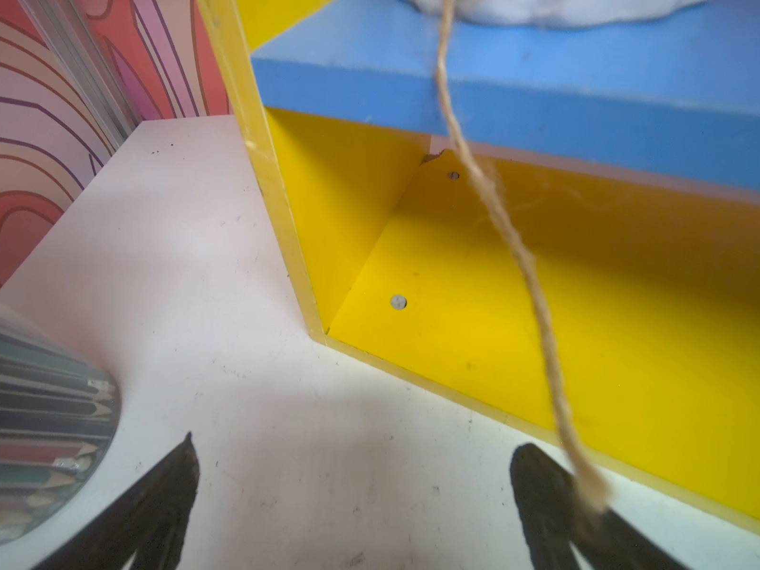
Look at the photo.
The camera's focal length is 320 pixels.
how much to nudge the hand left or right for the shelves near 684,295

18.4 centimetres right

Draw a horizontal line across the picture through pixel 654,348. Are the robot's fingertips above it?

no

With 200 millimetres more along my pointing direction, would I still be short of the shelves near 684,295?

no

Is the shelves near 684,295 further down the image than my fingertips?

no

